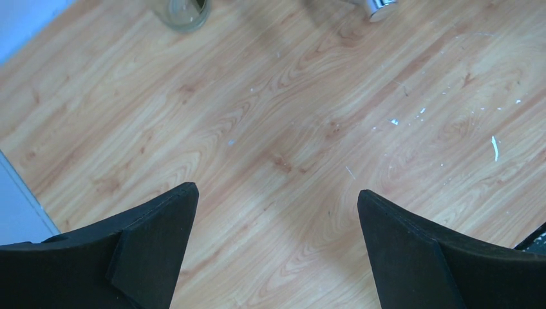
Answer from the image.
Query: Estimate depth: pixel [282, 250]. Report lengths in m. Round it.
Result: 0.39 metres
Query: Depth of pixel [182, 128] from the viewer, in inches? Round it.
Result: 16 inches
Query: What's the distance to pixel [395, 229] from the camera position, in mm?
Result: 100 millimetres
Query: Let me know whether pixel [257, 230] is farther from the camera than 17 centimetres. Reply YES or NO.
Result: YES
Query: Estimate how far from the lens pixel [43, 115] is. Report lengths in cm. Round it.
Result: 43 centimetres
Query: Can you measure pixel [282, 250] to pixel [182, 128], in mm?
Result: 230 millimetres
